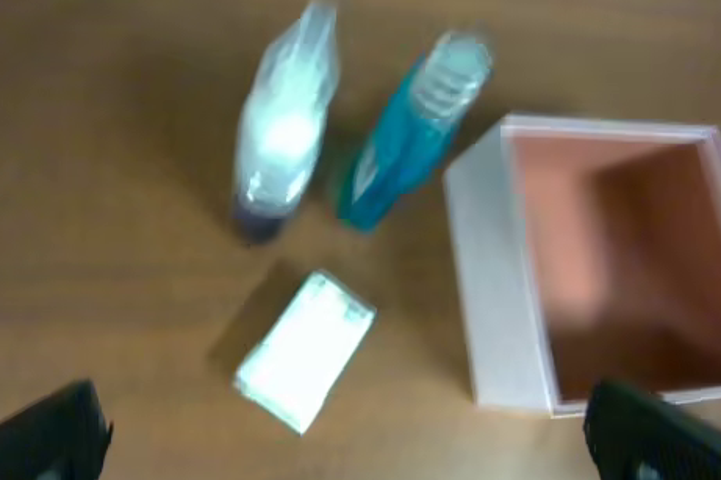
does the tool need to go right to center on the container located at (x=612, y=280)
(Y/N) Y
How far forward until the jaws are level with the container located at (x=612, y=280), in cm? 30.4 centimeters
